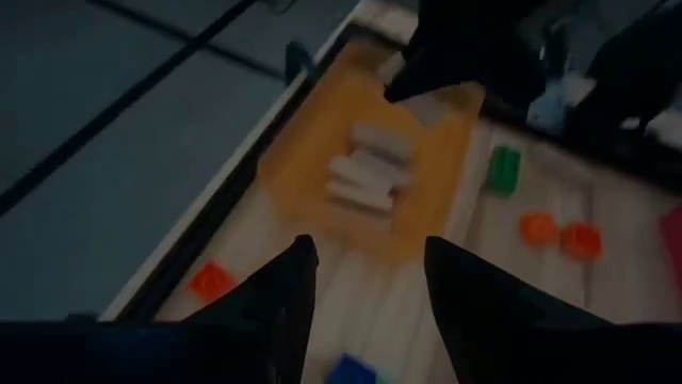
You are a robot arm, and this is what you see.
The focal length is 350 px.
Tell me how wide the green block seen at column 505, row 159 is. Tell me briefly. Roughly 3.5 centimetres.
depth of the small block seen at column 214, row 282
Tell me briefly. Approximately 31.2 centimetres.
